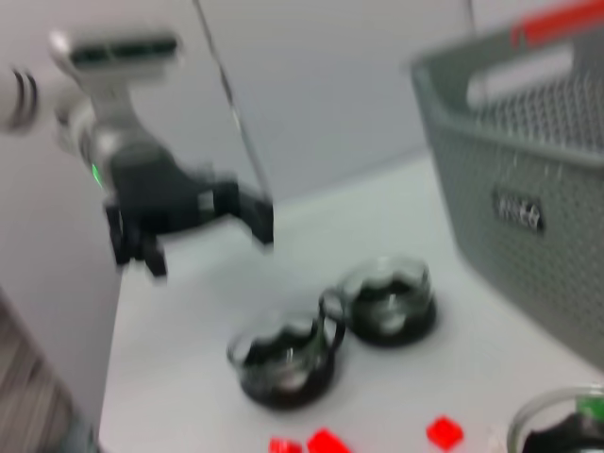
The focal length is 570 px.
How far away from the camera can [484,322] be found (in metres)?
0.450

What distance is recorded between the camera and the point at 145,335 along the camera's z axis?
606mm

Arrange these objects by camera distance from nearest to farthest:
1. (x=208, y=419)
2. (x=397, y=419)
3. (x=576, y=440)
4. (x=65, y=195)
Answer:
(x=576, y=440) → (x=397, y=419) → (x=208, y=419) → (x=65, y=195)

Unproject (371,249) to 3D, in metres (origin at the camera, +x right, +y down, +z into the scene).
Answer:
(0.069, 0.022, 0.619)

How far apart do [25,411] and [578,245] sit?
4.585 feet

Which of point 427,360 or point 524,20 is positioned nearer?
point 427,360

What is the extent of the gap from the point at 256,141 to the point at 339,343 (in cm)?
41.4

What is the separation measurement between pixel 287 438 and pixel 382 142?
54.1cm

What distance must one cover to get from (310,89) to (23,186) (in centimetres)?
41.3

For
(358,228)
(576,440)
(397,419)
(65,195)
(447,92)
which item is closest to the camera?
(576,440)

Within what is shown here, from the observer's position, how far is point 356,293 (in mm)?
502

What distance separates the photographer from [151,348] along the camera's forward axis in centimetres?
57.8

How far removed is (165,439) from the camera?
443mm

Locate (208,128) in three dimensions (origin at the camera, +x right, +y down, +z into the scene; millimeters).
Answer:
(-138, -139, 795)

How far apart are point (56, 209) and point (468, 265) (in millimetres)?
568

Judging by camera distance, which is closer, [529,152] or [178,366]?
[529,152]

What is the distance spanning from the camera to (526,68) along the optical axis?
777mm

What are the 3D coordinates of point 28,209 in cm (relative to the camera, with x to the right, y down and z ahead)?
(-38.2, -2.7, 79.1)

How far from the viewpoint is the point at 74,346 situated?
0.873 meters

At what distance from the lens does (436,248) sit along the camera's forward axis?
0.578 m

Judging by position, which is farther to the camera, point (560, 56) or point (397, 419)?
point (560, 56)

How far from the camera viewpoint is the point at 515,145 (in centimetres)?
34.2

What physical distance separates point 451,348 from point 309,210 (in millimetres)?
380
